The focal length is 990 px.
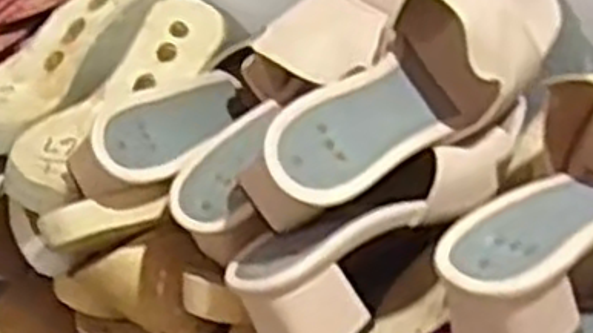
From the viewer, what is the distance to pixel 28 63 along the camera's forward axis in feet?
2.412

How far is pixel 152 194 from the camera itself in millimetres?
600

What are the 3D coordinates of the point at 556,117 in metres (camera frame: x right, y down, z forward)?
(0.145, -0.029, 0.577)

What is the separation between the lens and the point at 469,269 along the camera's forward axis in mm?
479

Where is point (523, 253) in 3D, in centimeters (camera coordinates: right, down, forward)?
(10.5, 4.0, 48.5)

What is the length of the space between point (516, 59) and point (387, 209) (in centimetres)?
11.7

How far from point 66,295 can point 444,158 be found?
11.18 inches

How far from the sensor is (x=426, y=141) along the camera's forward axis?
1.785 feet

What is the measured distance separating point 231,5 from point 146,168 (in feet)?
0.749

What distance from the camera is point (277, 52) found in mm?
600

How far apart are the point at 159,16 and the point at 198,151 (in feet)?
0.598

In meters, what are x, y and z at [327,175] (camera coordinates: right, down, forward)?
(0.015, 0.004, 0.512)

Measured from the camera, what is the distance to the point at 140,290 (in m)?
0.632

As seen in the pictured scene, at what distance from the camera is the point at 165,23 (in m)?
0.739

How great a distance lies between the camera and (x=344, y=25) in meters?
0.605

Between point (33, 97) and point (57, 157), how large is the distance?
7.2 cm

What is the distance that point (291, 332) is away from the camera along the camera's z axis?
51.8 centimetres

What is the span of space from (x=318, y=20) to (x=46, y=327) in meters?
0.315
